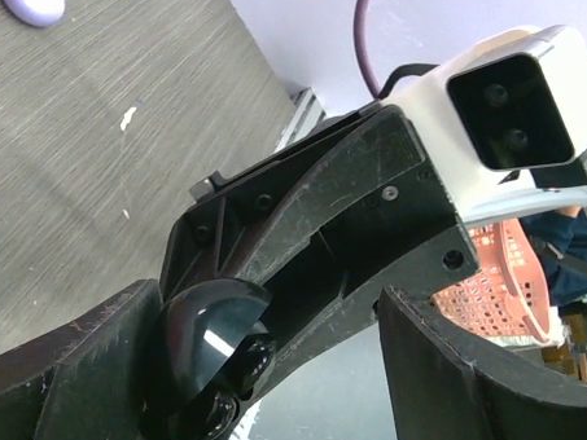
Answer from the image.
1. which is nearer, the spot at pixel (3, 423) or the spot at pixel (53, 172)
Use a full sentence.
Comparing the spot at pixel (3, 423) and the spot at pixel (53, 172), the smaller distance from the camera belongs to the spot at pixel (3, 423).
2. Tell me how far into the scene the spot at pixel (403, 236) sits, measured from the camera. Use a full sentence.
The spot at pixel (403, 236) is at a depth of 20.0 cm.
3. Which one's further back, the spot at pixel (534, 265) or the spot at pixel (299, 375)? Use a full sentence.
From the camera's viewpoint, the farther of the spot at pixel (534, 265) and the spot at pixel (299, 375) is the spot at pixel (534, 265).
4. Let me know the depth of the spot at pixel (557, 73). Use a full sentence.
The spot at pixel (557, 73) is at a depth of 16.4 cm.
5. Range to the spot at pixel (97, 153)? Use a full sentence.
The distance between the lens and the spot at pixel (97, 153) is 41.3 cm.
6. The spot at pixel (534, 265) to the spot at pixel (97, 153), how far? Use a full sentence.
The 3D distance between the spot at pixel (534, 265) and the spot at pixel (97, 153) comes to 92.4 cm.
